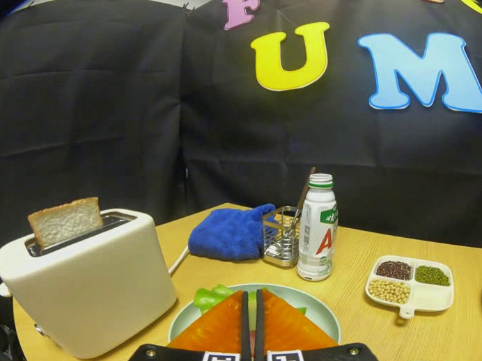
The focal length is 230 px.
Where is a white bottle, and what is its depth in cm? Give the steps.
Location: (318, 228)
Endpoints: (299, 225), (336, 228)
Size in pixels = sqrt((336 - 299)**2 + (228 - 225)**2) = 37 px
True size ~ 5.9 cm
Depth = focal length * true size / size in pixels = 230 * 5.9 / 37 = 36.7 cm
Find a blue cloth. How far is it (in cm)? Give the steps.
Location: (231, 231)
Endpoints: (188, 238), (261, 231)
Size in pixels = sqrt((261 - 188)**2 + (238 - 231)**2) = 73 px
True size ~ 15.8 cm
Depth = focal length * true size / size in pixels = 230 * 15.8 / 73 = 49.8 cm
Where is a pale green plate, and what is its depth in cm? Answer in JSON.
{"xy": [323, 315], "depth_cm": 24.9}
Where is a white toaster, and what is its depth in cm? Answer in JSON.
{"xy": [95, 284], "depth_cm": 18.3}
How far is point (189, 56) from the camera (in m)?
0.907
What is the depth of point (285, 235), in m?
0.421
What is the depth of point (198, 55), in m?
0.870
